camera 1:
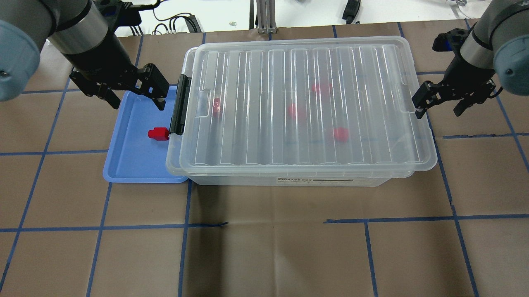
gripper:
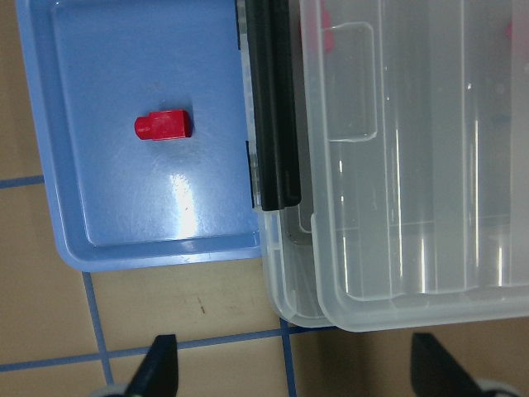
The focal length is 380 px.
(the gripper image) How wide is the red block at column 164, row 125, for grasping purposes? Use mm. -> about 32 millimetres
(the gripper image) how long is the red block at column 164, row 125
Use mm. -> about 61 millimetres
